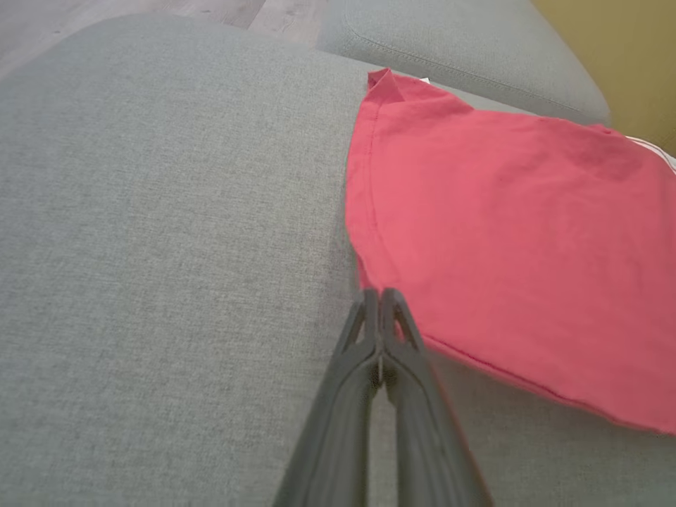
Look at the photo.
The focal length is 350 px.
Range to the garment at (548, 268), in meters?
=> Looking through the camera, the garment at (548, 268) is about 0.230m away.
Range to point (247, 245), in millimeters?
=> From where the picture was taken, point (247, 245) is about 205mm away.
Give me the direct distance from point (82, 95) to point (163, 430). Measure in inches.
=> The direct distance between point (82, 95) and point (163, 430) works out to 9.8in.
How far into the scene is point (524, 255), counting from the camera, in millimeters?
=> The distance between the lens and point (524, 255) is 233mm.
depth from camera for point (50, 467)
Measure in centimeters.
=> The depth of point (50, 467) is 13.9cm.
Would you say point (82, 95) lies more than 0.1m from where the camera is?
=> yes
